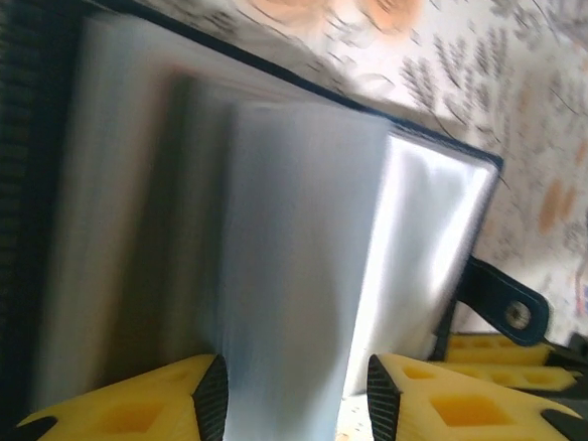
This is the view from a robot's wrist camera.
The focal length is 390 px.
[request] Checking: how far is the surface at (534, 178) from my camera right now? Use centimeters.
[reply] approximately 23.6 centimeters
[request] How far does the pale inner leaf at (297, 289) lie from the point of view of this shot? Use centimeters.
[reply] approximately 10.1 centimeters
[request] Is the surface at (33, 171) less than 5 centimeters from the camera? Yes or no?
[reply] no
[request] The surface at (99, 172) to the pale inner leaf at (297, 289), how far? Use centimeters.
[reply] approximately 5.3 centimeters
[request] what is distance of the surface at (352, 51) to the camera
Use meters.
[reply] approximately 0.114 meters
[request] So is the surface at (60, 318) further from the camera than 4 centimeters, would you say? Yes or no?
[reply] yes
